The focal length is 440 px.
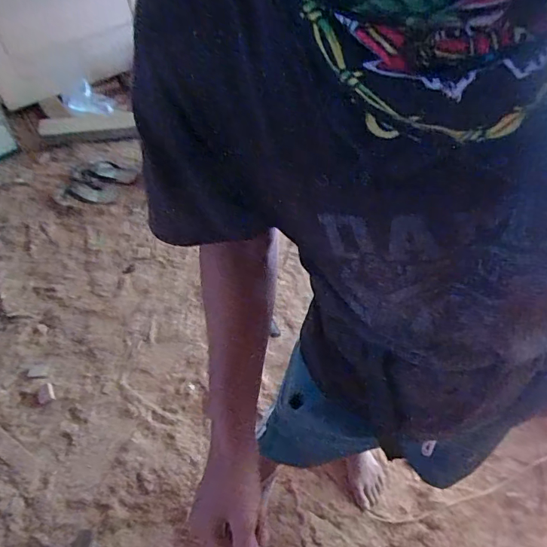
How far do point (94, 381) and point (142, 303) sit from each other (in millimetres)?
278

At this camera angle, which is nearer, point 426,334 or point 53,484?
point 426,334

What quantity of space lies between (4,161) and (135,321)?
730 mm

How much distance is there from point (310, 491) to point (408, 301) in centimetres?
101.2

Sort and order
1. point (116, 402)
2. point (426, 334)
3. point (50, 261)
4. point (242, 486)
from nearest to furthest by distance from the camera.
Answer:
1. point (426, 334)
2. point (242, 486)
3. point (116, 402)
4. point (50, 261)

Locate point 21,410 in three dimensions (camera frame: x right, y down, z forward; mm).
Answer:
(-705, 383, 1238)

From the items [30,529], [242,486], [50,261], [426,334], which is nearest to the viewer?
[426,334]

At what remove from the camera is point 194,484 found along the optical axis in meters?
1.172

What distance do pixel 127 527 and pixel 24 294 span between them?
30.59 inches

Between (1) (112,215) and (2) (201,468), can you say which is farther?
(1) (112,215)

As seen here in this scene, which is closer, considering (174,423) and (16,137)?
(174,423)

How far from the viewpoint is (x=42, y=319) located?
140.6 cm

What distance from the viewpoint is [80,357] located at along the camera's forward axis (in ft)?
4.460

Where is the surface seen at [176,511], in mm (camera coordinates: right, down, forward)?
(-246, 603, 1122)

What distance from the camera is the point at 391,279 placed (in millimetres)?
311

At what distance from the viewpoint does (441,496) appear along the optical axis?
1.192 m

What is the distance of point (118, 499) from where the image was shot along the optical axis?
3.757 feet

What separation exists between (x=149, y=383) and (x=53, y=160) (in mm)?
861

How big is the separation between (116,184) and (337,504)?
1.272 m

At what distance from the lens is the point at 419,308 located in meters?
0.346

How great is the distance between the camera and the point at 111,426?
1.242 meters

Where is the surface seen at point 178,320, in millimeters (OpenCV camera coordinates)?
(-300, 149, 1403)

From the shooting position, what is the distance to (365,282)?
33.3 centimetres
